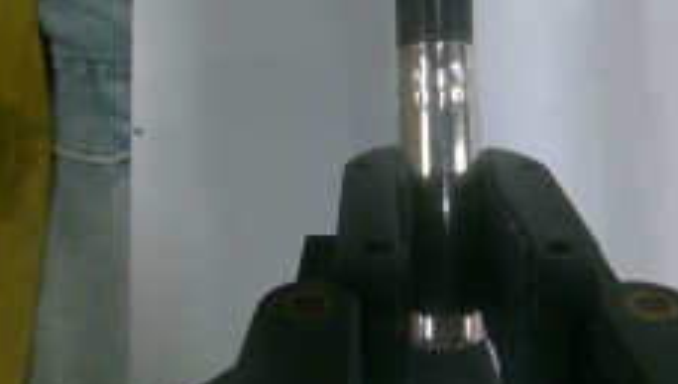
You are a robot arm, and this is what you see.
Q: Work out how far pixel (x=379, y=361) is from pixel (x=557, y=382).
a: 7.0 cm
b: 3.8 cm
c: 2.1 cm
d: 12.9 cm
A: c
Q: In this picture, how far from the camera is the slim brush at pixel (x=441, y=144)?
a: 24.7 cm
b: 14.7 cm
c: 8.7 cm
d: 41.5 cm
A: c
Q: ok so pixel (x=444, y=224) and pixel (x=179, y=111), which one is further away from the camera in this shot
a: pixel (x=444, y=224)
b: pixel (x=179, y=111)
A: b
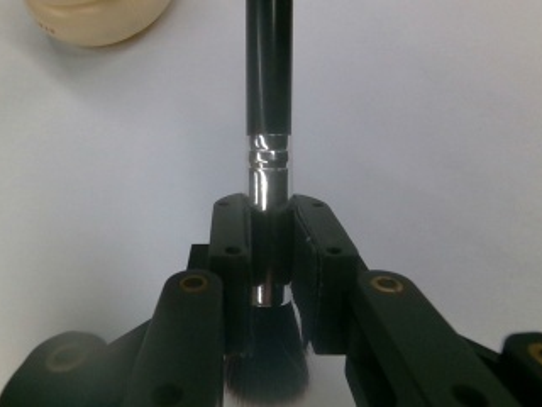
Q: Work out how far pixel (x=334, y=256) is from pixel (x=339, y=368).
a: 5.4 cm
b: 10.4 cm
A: b
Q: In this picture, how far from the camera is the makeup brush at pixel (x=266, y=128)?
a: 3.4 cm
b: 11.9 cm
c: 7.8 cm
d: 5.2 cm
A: c
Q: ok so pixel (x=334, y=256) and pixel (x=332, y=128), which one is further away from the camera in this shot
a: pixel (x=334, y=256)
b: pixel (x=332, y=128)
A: b
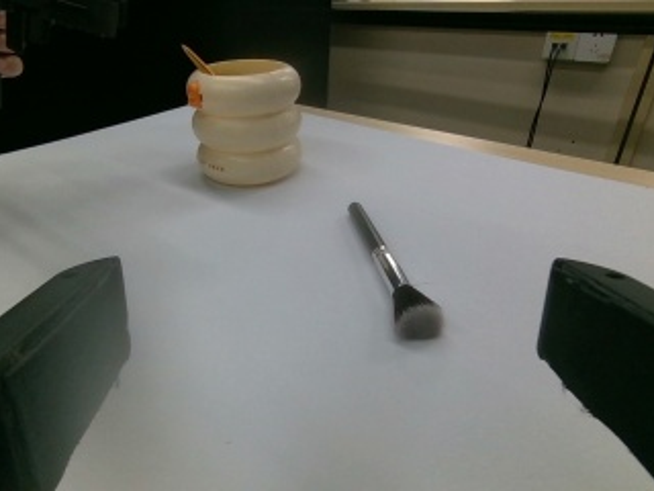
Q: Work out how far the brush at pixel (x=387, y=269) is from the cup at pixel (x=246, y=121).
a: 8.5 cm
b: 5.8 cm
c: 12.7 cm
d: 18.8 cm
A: d
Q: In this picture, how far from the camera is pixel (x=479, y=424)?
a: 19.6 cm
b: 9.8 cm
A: a
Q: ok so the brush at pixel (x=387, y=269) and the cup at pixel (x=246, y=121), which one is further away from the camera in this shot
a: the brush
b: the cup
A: b
